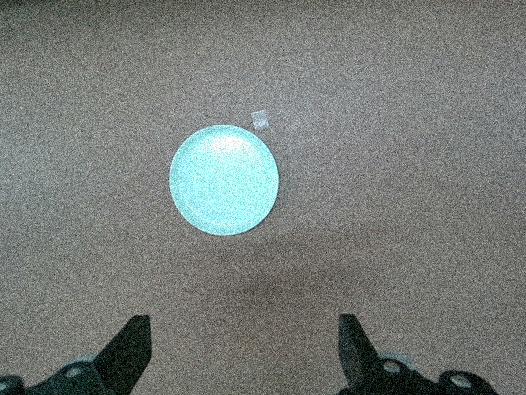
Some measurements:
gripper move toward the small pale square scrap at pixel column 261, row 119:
0.002 meters right; 0.165 meters up; 0.386 meters forward
